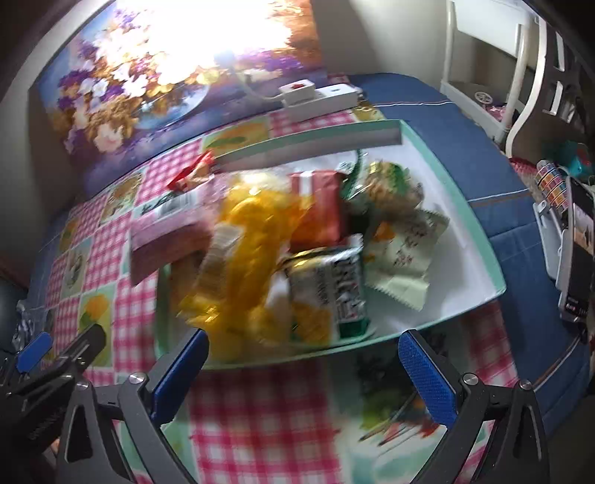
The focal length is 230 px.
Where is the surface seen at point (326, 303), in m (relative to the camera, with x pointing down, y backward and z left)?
(0.027, -0.147, -0.016)

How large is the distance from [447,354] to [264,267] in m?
0.156

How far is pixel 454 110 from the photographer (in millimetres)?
277

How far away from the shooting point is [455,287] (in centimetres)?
16.3

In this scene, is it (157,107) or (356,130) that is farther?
(157,107)

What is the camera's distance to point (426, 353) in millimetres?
81

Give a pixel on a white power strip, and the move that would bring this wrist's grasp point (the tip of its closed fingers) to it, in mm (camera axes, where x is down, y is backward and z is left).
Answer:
(319,96), offset (-287, -151, -26)

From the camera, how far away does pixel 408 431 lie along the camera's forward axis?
0.122 metres

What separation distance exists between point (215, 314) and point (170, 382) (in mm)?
65

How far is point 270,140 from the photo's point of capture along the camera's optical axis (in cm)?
24.1

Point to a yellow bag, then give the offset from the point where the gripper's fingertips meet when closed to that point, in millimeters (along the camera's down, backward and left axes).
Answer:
(253, 238), offset (-50, 1, 29)

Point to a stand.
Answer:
(575, 253)

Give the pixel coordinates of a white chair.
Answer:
(520, 74)

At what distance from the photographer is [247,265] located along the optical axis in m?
0.126

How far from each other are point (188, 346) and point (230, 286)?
46mm

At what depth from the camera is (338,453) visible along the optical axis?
12.4 cm

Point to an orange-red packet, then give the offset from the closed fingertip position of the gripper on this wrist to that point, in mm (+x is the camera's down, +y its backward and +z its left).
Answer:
(319,208), offset (-75, -34, -12)

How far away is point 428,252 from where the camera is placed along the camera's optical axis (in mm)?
162

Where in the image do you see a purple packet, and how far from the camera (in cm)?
(167, 230), 15.2 cm

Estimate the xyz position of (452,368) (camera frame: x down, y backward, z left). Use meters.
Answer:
(0.041, -0.068, -0.059)

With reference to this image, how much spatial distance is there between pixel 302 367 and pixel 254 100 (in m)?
0.398

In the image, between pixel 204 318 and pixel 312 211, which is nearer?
pixel 204 318

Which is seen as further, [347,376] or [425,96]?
[425,96]
